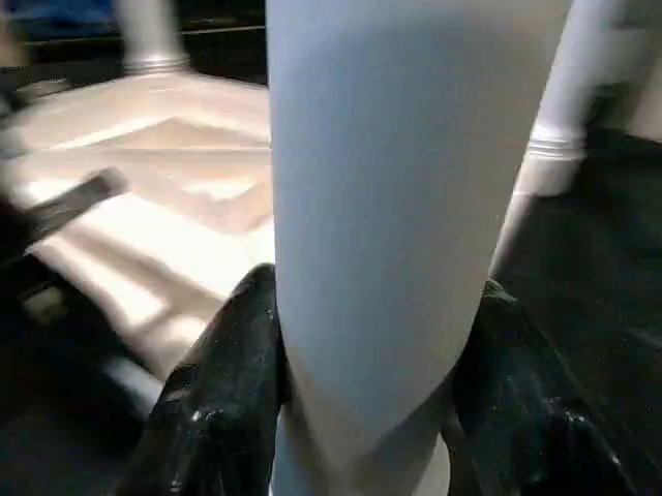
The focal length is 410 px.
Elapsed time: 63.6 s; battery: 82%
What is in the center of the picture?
A smooth, pale tube-like object
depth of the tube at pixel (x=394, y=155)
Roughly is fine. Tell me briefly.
5 centimetres or so.
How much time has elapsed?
63.6 s
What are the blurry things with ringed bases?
White posts, perhaps legs
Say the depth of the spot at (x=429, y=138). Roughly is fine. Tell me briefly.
Roughly 5 centimetres from the viewpoint.
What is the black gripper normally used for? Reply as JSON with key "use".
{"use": "grasping and holding objects"}
